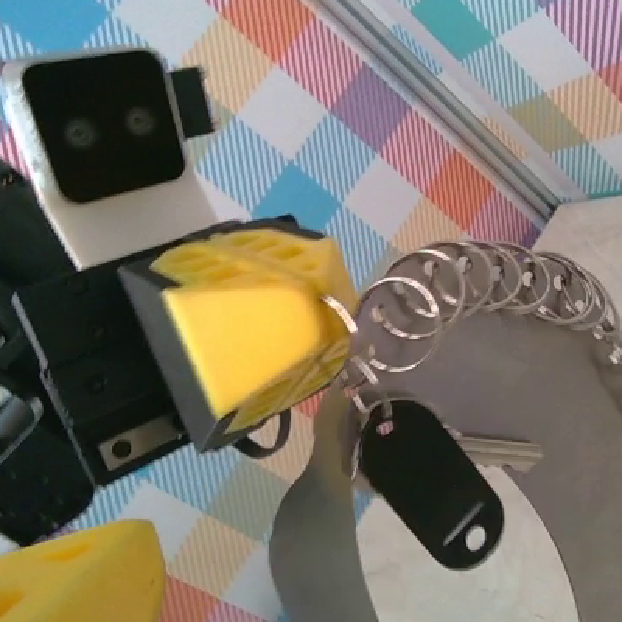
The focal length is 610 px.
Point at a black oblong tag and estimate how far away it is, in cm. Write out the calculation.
Pixel: (417, 467)
Edge pixels: (372, 411), (487, 554)
Span in the image = √((487 − 372)² + (554 − 411)²) = 184 px
True span ≈ 4.5 cm
Depth = focal length × true span ÷ span in the image = 610 × 4.5 ÷ 184 = 14.9 cm
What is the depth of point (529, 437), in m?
0.161
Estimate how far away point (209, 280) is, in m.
0.152
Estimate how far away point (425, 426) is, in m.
0.143
